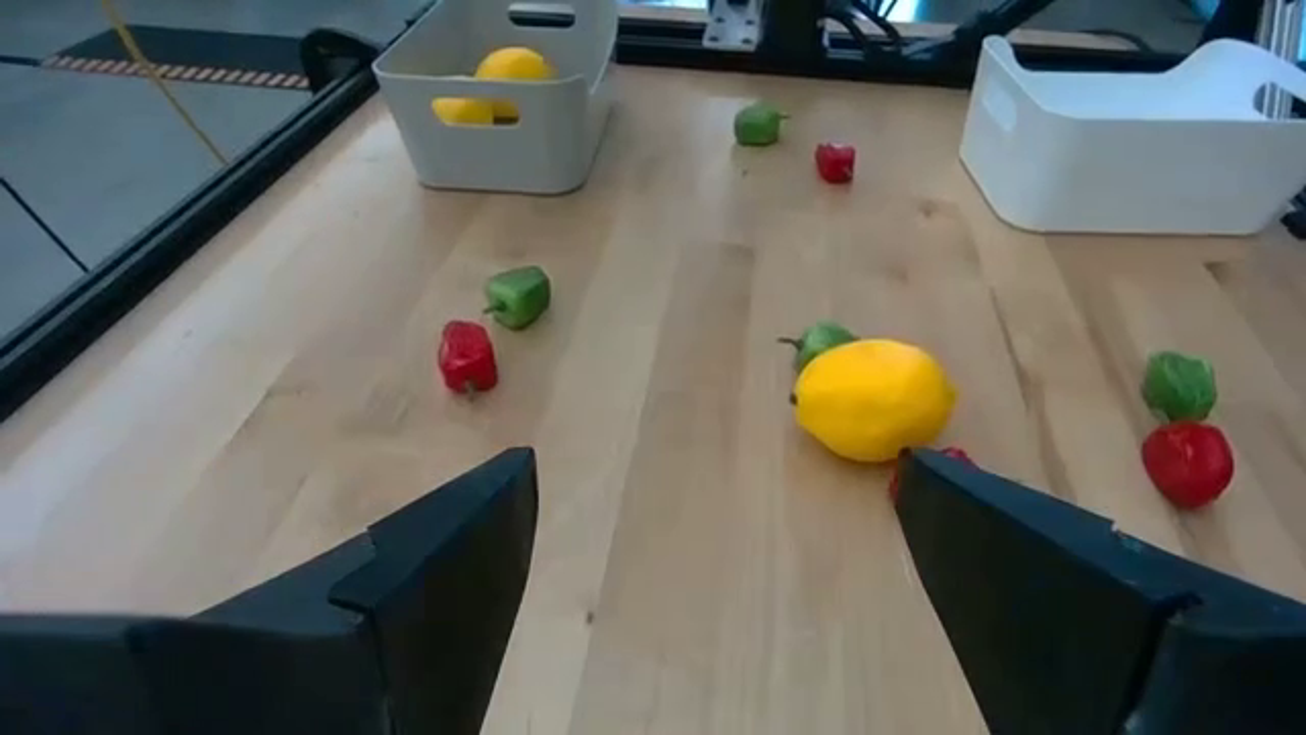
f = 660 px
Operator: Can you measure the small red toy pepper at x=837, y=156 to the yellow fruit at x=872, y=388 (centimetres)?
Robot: 26 centimetres
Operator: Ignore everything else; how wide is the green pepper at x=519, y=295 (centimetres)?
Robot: 4 centimetres
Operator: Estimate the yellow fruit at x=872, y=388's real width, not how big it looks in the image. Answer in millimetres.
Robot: 67 millimetres
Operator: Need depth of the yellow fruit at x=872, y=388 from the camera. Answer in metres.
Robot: 0.28 metres
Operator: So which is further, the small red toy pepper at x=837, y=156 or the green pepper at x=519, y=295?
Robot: the small red toy pepper
